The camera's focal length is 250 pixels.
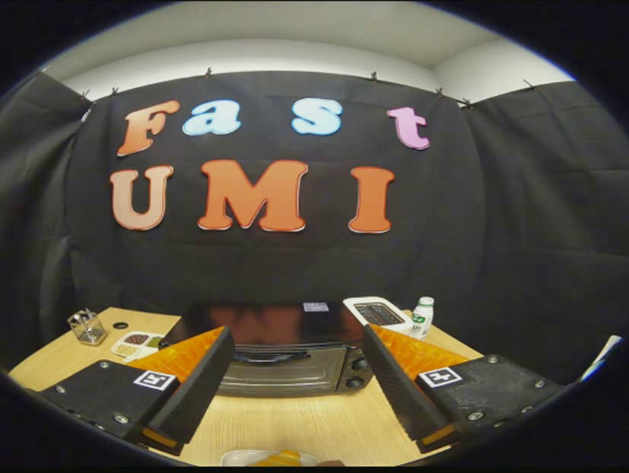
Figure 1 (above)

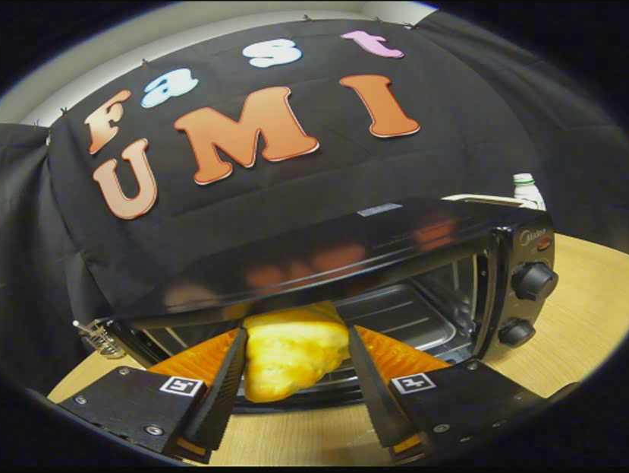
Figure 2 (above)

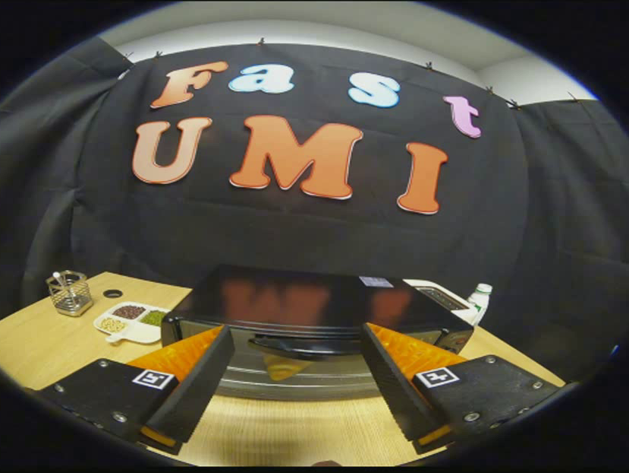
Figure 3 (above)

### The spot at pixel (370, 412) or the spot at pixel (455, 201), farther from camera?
The spot at pixel (455, 201)

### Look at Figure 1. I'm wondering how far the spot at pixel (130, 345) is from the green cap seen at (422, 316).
29.9 inches

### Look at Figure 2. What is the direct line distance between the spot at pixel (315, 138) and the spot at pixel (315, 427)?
27.4 inches

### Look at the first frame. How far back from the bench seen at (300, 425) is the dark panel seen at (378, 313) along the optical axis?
9.9 inches

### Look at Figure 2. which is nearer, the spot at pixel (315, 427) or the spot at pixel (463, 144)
The spot at pixel (315, 427)

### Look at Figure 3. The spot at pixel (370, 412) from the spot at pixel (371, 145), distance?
30.6 inches

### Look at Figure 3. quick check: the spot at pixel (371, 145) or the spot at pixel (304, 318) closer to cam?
The spot at pixel (304, 318)

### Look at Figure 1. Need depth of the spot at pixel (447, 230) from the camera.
34.7 inches

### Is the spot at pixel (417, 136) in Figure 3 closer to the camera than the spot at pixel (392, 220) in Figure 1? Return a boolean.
True

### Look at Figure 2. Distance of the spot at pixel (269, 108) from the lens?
23.9 inches

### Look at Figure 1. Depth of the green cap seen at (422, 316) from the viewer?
20.5 inches

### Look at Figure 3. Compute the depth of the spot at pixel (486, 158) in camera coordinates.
29.4 inches

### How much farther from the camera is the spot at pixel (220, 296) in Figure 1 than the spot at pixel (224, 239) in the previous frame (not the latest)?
4.8 inches

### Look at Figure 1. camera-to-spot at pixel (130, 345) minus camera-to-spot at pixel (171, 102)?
-10.8 inches

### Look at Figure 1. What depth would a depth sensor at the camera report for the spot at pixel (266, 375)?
13.8 inches

